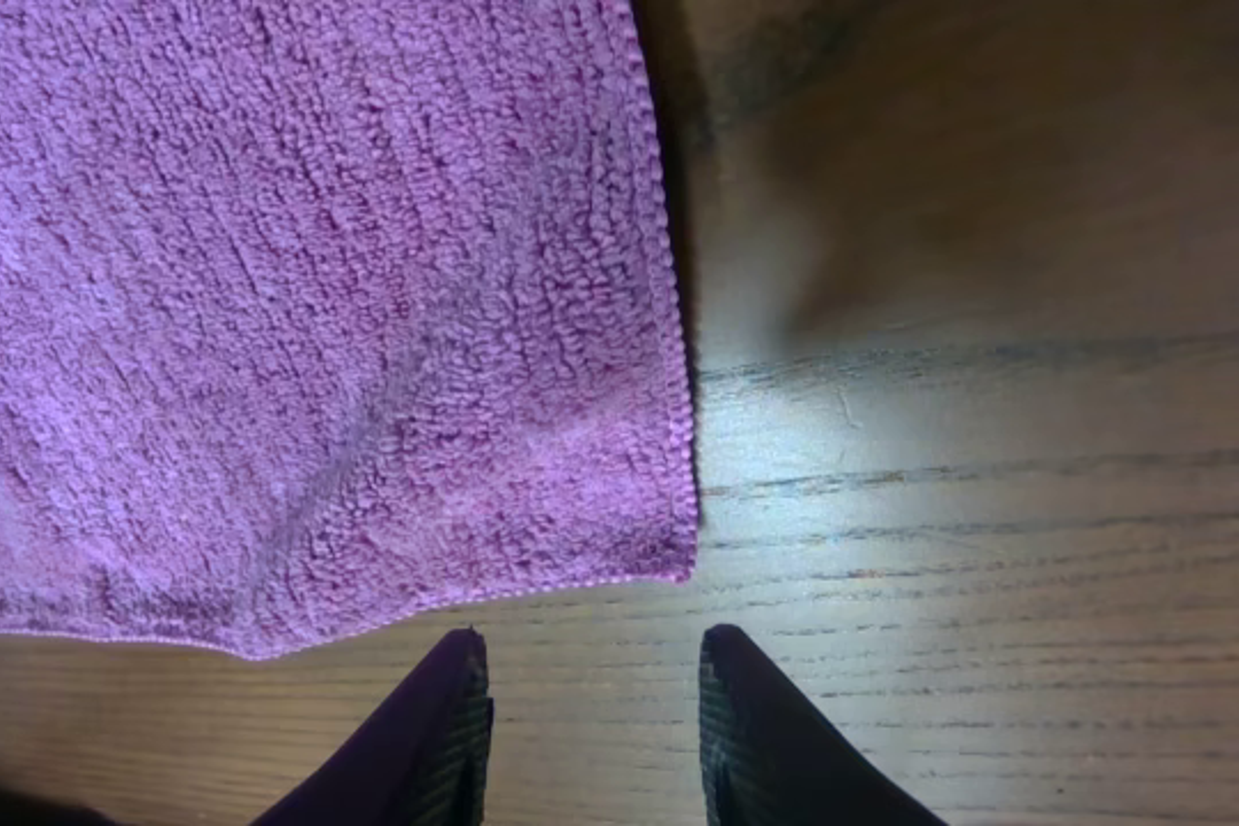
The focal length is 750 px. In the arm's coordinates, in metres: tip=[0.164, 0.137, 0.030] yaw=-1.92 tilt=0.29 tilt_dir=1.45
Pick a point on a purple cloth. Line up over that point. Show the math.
Purple cloth: pixel (274, 382)
Going straight down, the gripper lands at: (654, 497)
Offset right in the picture ≈ -0.077 m
Offset up in the picture ≈ 0.011 m
Picture right, in the arm's axes = (cos(yaw), sin(yaw)) = (cos(-1.92), sin(-1.92)) = (-0.342, -0.940)
Picture up, in the arm's axes = (-sin(yaw), cos(yaw)) = (0.940, -0.342)
Move = offset right × picture right + offset up × picture up = -0.077 × (-0.342, -0.940) + 0.011 × (0.940, -0.342) = (0.037, 0.069) m
Target = tip + move = (0.164, 0.137) + (0.037, 0.069) = (0.201, 0.206) m
Distance to move = √(0.037² + 0.069²) = 0.078 m
Lined up before the move (within 0.02 m)? 0.078 ≥ 0.02, so no
